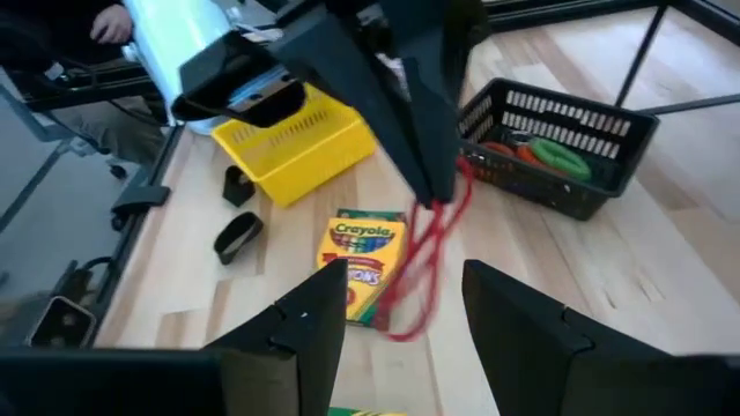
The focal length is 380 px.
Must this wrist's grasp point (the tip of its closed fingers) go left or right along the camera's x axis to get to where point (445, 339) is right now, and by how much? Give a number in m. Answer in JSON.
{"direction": "right", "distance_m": 0.045}

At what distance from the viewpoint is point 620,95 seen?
0.389 m

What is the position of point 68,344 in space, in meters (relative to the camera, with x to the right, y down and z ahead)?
(-0.232, 0.105, 0.287)

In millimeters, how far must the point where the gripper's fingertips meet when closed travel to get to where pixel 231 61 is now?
113

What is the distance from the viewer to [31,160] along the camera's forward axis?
203.6cm

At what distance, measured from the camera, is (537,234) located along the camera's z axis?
0.325 meters

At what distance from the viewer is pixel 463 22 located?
0.137 meters

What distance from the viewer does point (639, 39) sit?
509 millimetres

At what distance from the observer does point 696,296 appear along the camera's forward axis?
0.888ft

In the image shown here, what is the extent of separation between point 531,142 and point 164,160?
1.400ft

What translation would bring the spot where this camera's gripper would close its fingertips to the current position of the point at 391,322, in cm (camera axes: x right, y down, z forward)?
(0.6, 6.9, 17.9)

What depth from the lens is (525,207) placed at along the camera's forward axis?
0.346m

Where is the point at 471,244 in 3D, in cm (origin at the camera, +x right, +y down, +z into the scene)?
(8.8, 3.1, 32.7)

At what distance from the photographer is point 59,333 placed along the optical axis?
0.282 meters

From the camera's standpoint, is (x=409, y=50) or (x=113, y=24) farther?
(x=113, y=24)

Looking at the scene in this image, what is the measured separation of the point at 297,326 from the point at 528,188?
314mm

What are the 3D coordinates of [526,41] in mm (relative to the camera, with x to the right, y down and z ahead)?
(230, -246, 547)

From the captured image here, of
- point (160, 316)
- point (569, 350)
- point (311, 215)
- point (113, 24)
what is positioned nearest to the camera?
point (569, 350)

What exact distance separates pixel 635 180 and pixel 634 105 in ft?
0.407

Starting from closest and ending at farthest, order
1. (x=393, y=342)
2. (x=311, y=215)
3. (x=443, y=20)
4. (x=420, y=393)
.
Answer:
(x=443, y=20), (x=420, y=393), (x=393, y=342), (x=311, y=215)

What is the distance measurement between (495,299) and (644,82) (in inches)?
19.76

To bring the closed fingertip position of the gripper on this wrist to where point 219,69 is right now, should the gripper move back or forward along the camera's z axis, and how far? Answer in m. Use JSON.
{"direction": "forward", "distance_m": 0.044}

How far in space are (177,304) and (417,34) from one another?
30.6 centimetres

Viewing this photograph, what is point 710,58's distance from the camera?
45.9 centimetres

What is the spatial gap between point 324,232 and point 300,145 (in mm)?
139

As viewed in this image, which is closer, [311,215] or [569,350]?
[569,350]

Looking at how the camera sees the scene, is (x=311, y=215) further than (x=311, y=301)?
Yes
